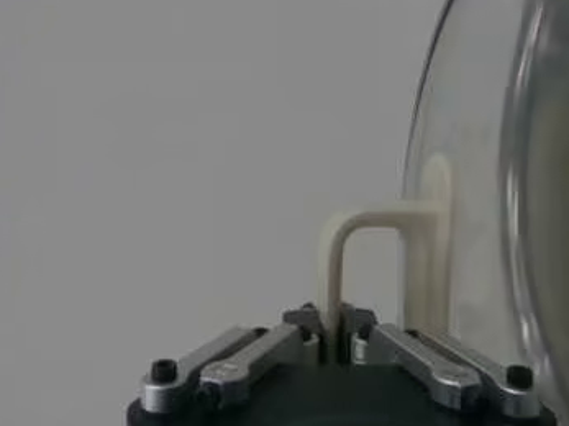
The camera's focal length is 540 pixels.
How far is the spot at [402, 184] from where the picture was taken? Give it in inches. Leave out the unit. 19.7
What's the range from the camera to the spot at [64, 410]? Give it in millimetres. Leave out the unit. 536
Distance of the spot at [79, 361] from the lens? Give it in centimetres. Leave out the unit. 53.0
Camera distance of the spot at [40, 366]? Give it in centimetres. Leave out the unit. 53.2
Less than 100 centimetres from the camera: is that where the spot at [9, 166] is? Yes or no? yes
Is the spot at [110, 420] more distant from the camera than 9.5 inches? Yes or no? yes
